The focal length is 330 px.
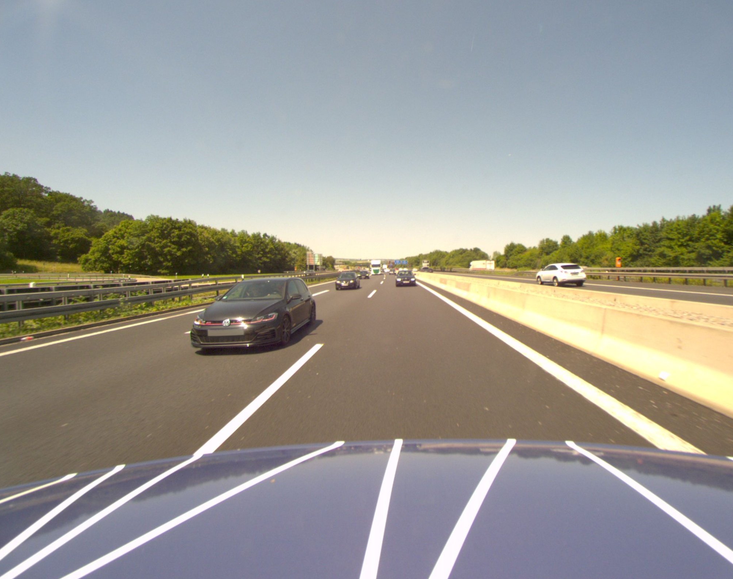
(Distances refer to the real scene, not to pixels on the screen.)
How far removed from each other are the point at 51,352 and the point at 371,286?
24.3 meters

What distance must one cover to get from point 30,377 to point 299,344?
178 inches

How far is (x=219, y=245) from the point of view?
8298 centimetres

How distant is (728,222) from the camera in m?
48.0

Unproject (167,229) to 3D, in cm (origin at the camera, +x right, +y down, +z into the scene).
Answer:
(-4048, -1260, 7321)

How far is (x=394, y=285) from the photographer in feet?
102

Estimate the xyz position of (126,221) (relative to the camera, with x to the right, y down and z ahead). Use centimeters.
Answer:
(-5326, -1554, 8041)

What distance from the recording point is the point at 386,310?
13291 millimetres

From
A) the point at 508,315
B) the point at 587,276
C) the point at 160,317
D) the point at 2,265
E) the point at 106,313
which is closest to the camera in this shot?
the point at 508,315

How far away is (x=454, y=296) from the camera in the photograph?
59.4 ft

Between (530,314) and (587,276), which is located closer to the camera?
(530,314)

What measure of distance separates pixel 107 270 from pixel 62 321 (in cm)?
8836

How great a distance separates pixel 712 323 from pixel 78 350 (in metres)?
13.4

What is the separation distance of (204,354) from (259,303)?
192 centimetres

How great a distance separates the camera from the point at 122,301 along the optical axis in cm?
1350

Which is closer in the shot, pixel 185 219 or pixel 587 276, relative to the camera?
pixel 587 276

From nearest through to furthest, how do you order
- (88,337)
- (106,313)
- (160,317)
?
(88,337), (106,313), (160,317)

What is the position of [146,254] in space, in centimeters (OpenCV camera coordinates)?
(-4586, -767, 7577)

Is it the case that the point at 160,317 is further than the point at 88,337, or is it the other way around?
the point at 160,317

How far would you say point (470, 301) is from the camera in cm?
1453

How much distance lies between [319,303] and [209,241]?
239 feet

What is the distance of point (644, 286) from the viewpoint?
2030 cm

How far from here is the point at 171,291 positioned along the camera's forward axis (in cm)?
1815
